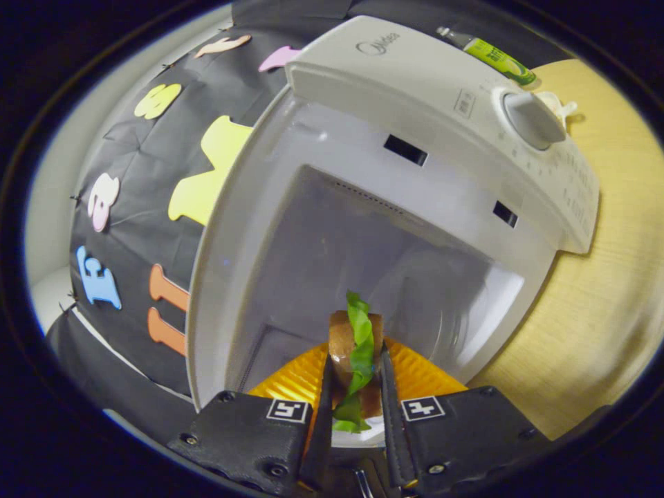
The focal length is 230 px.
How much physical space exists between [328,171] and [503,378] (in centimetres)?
23.8

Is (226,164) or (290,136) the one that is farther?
(226,164)

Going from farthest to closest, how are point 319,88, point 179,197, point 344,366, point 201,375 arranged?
point 179,197
point 201,375
point 344,366
point 319,88

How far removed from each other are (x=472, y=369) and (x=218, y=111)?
86.1cm

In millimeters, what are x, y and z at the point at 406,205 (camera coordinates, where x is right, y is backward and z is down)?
(36, -102, -25)

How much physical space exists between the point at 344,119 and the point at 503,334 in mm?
217

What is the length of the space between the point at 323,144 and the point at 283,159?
0.76 inches

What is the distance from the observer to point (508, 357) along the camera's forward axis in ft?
0.439

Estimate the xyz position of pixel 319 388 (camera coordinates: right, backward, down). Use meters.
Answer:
(-0.006, -0.077, 0.067)

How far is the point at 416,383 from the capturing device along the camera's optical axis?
7.3cm

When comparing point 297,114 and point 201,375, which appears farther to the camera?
point 201,375

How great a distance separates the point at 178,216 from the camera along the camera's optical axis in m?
0.524

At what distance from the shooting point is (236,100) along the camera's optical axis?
489 millimetres

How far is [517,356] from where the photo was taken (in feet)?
0.408

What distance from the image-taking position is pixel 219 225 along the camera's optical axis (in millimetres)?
96

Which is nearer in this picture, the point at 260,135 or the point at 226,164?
the point at 260,135

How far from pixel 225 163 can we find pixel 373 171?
0.577 m

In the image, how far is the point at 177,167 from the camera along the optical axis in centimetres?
51.3

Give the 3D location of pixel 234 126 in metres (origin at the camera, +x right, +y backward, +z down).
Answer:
(-0.294, -0.509, -0.405)

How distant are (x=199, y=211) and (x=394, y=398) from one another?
63.5cm

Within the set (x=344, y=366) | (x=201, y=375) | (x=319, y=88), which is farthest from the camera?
(x=201, y=375)

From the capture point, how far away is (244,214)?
0.097m

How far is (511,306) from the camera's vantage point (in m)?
0.130
